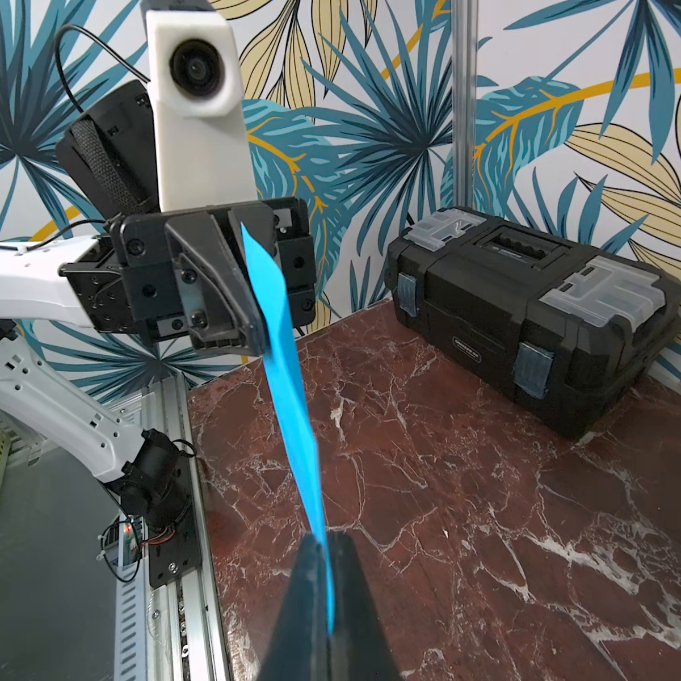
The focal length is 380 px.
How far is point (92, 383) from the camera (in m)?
0.790
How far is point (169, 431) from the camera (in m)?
0.730
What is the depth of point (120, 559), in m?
0.560
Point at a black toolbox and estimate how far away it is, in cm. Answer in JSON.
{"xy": [557, 318], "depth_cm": 48.3}
